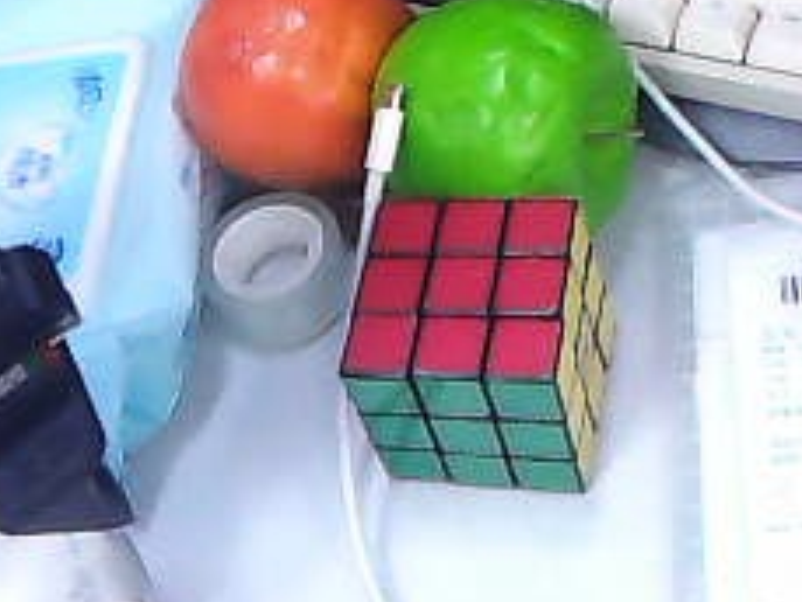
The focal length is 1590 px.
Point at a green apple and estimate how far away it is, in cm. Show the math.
Position in the image: (520, 78)
Edge pixels: (376, 82), (636, 116)
Size in the image = sqrt((636 - 376)^2 + (116 - 82)^2) = 262 px
True size: about 7.8 cm
Depth = focal length * true size / size in the image = 1590 * 7.8 / 262 = 47.3 cm
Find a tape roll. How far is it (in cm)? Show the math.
Position in the image: (278, 267)
Edge pixels: (276, 194), (276, 348)
Size in the image = 348 - 194 = 154 px
True size: about 4.9 cm
Depth = focal length * true size / size in the image = 1590 * 4.9 / 154 = 50.6 cm
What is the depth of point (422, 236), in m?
0.433
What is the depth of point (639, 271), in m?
0.482
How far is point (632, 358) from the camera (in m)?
0.462
